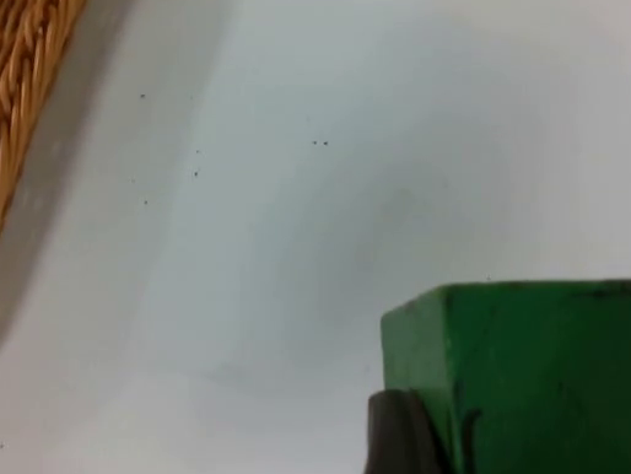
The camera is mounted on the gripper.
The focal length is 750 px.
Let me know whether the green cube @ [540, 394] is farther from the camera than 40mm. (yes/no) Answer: Yes
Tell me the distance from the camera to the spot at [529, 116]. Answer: About 353mm
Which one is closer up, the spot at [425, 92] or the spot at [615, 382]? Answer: The spot at [615, 382]
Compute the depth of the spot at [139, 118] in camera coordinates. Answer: About 345mm
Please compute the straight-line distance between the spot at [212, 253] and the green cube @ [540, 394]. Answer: About 241mm
